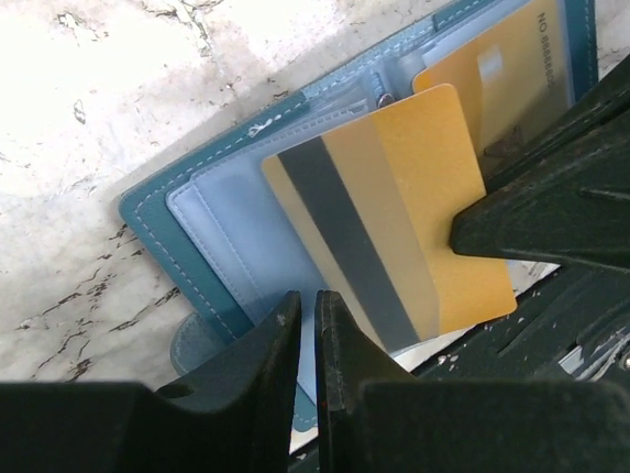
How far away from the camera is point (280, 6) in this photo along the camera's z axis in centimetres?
13.7

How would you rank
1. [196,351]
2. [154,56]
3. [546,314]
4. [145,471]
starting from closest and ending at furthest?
[145,471]
[154,56]
[196,351]
[546,314]

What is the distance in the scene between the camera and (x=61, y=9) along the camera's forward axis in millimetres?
115

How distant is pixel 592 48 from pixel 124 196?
16.5 cm

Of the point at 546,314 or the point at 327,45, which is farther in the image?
the point at 546,314

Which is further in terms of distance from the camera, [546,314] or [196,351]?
[546,314]

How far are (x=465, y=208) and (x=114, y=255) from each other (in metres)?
0.101

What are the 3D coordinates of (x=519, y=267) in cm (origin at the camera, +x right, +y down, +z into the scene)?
(8.9, 1.4, 20.4)

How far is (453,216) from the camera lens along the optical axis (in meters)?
0.143

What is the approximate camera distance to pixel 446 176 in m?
0.139

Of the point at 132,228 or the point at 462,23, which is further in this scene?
the point at 462,23

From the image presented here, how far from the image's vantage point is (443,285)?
15.4 centimetres

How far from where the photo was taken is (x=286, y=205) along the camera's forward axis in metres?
0.141

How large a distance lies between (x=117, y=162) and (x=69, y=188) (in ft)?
0.044

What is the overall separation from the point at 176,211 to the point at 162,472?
0.324 ft

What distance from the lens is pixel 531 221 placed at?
128 millimetres

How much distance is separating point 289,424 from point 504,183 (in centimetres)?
8.9

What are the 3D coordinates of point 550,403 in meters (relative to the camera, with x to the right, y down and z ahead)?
(0.016, 0.012, 0.032)

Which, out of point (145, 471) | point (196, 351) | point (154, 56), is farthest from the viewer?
point (196, 351)

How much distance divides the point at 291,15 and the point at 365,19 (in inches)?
0.98

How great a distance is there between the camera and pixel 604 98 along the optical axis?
120 millimetres

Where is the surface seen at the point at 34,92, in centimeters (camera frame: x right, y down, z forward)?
(-6.7, -3.5, 11.7)

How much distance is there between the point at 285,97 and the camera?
14.1cm
